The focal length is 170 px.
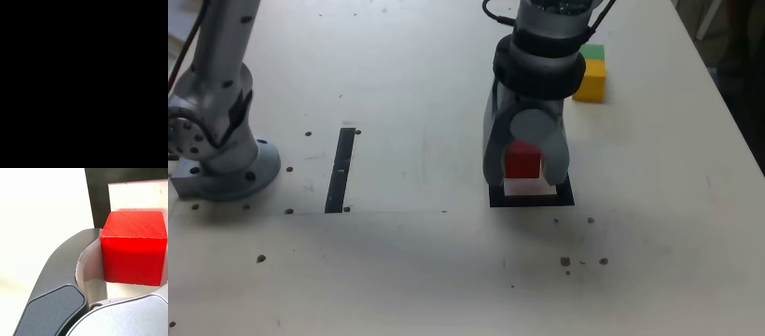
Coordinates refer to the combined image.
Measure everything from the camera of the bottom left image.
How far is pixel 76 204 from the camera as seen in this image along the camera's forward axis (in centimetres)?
15.7

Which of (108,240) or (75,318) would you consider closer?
(75,318)

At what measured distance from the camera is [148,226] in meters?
0.11

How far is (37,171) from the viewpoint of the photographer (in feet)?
0.49

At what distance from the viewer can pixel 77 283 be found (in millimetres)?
77

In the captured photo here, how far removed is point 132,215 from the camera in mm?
127

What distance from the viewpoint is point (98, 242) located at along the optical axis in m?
0.10

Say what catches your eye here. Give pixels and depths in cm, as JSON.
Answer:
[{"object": "red cube", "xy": [134, 246], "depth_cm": 9.9}]

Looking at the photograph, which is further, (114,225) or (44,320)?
(114,225)

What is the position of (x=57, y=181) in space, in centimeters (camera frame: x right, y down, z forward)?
(-2.2, -6.1, 14.9)

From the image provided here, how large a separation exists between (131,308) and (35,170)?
0.14m

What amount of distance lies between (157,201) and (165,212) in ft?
0.04

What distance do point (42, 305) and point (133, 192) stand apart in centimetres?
11.2

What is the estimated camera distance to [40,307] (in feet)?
0.23

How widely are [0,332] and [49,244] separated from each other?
293 millimetres

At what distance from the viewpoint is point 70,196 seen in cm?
15.4

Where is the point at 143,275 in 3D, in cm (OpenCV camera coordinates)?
(3.8, 1.5, 10.7)

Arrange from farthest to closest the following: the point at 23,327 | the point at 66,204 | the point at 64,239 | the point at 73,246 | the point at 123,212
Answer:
the point at 64,239 → the point at 66,204 → the point at 123,212 → the point at 73,246 → the point at 23,327
